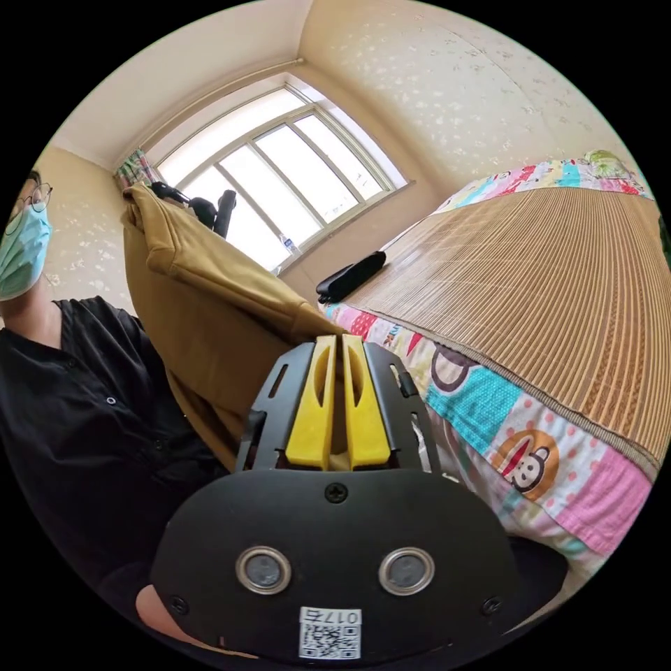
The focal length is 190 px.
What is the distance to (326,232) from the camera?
1.90 metres

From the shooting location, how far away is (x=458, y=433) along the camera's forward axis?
0.754 feet

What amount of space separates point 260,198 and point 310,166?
726 mm

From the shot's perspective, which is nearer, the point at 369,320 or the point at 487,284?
the point at 487,284

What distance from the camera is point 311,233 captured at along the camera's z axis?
1983 mm

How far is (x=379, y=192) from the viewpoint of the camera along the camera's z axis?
1.99 m

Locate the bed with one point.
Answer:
(559, 293)

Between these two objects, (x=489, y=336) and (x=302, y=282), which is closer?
(x=489, y=336)

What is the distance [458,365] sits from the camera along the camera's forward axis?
270 millimetres

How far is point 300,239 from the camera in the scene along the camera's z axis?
197.9 cm

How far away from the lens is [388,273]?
84.0 cm

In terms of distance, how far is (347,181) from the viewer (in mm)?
1881

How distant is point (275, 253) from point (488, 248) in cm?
199.7

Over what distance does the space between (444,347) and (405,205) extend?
2.22 metres

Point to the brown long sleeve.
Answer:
(203, 307)

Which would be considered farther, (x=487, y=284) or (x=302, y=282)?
(x=302, y=282)

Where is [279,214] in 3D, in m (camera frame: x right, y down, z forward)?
(-0.610, -1.400, 1.863)

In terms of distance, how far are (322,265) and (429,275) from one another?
59.56 inches

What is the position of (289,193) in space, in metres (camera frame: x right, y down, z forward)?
(-0.508, -1.666, 1.805)
